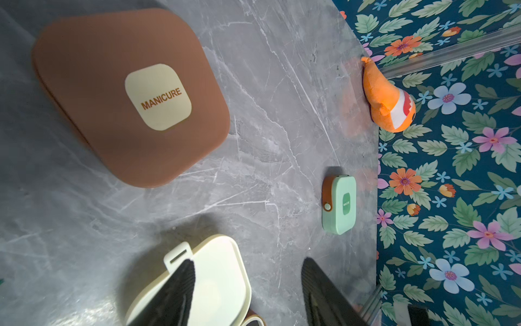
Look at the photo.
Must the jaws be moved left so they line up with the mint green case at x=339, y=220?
Nope
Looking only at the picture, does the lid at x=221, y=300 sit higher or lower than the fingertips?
Lower
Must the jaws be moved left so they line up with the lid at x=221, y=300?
Yep
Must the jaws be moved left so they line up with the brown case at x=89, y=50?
Yep
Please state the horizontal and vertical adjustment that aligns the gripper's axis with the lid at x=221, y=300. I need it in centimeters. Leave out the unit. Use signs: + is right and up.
-3.2, -11.9
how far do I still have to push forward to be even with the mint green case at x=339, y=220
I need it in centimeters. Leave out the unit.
20.4
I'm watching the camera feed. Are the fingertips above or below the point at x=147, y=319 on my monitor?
Above
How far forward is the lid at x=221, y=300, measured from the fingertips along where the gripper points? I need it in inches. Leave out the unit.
1.9
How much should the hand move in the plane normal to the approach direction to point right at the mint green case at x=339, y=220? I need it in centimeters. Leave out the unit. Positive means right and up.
16.9, -16.0
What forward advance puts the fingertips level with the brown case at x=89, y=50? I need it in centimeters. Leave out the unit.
6.2
